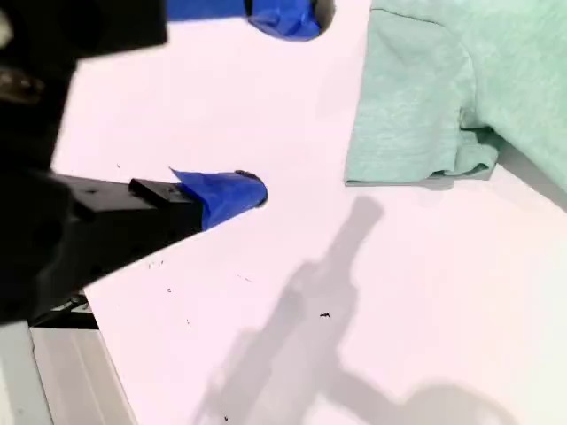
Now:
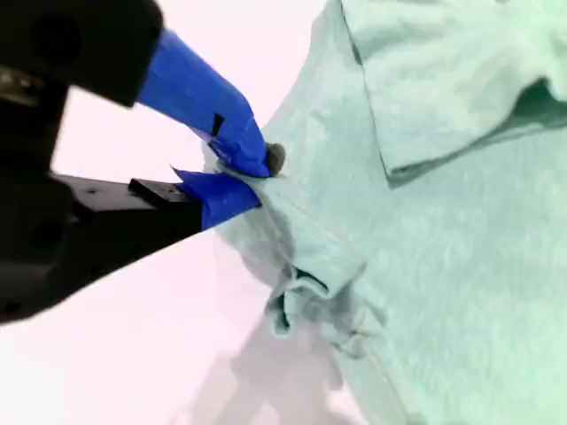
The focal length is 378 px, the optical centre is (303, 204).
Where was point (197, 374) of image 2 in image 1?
[301, 192]
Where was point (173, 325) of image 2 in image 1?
[275, 157]
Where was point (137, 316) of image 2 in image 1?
[237, 155]
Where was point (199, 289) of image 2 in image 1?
[304, 123]
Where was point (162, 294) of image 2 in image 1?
[263, 133]
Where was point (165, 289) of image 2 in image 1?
[266, 128]
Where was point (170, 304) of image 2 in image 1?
[272, 140]
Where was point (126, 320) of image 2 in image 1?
[224, 159]
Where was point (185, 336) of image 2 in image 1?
[289, 165]
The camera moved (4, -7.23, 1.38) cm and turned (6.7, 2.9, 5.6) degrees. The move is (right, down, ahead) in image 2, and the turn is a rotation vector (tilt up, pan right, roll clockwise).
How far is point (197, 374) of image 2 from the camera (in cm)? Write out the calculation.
In image 1: (301, 192)
Lens distortion: too large to triangulate
Depth ~ 18.6 cm
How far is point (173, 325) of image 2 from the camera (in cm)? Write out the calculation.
In image 1: (275, 157)
Lens distortion: too large to triangulate
Depth ~ 20.3 cm
